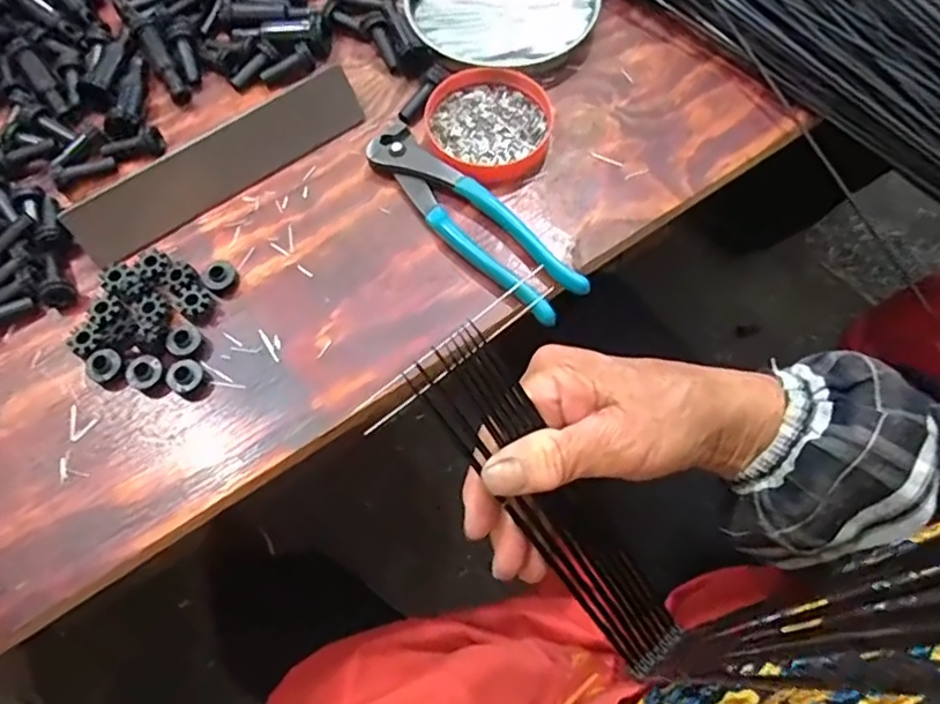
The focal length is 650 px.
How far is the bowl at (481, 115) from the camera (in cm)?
41.3
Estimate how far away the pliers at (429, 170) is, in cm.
38.6
